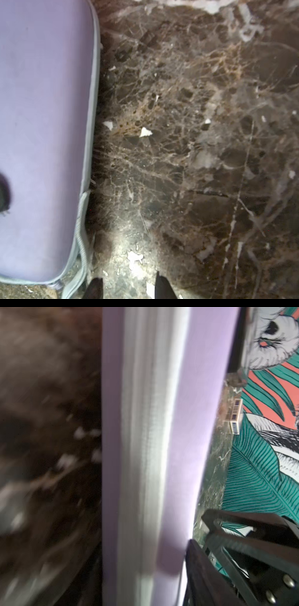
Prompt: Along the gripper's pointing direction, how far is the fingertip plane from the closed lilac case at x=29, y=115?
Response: Around 55 mm forward.

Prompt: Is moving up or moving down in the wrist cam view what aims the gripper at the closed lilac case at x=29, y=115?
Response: In the picture, up.

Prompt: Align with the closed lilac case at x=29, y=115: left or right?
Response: Looks like left.

